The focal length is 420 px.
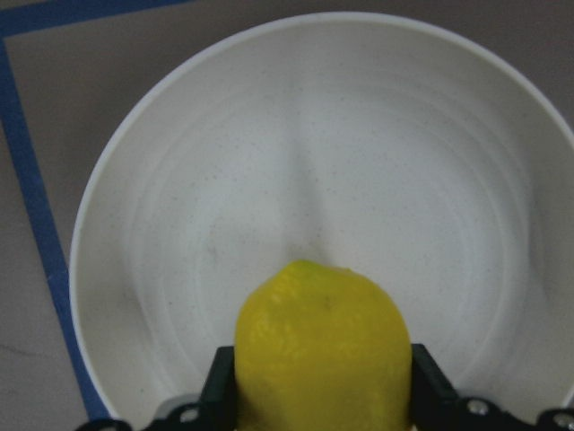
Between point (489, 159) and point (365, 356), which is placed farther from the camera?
point (489, 159)

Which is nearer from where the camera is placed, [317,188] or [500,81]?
[500,81]

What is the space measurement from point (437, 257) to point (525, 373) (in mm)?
60

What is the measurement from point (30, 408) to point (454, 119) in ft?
0.731

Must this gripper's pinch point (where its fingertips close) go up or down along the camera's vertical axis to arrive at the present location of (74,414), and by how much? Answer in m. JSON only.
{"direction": "down", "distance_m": 0.034}

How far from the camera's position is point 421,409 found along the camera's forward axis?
0.133m

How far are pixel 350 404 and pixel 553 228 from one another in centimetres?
10.7

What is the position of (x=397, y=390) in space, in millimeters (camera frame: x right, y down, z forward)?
(34, 55, 132)

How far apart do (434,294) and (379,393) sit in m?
0.064

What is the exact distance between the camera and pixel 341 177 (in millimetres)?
169

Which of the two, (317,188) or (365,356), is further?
(317,188)

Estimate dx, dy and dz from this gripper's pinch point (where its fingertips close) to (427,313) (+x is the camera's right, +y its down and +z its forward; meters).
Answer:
(0.048, -0.015, 0.019)

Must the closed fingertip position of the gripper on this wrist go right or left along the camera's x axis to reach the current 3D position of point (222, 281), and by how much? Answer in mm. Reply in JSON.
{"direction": "left", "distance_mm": 40}

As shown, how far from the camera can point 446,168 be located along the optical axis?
167 millimetres

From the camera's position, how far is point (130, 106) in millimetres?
168

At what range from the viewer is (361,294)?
0.139m

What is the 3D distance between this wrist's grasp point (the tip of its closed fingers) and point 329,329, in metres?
0.038

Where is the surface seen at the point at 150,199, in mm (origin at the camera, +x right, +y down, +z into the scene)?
(-54, -6, 164)

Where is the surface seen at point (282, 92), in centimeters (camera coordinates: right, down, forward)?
(-0.2, -4.7, 15.9)

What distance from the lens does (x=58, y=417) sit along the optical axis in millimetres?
191

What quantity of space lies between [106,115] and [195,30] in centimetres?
4.9

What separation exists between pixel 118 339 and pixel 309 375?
0.084 meters

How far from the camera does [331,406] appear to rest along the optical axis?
125 millimetres

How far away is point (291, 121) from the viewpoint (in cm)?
16.4

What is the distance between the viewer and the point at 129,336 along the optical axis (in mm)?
169
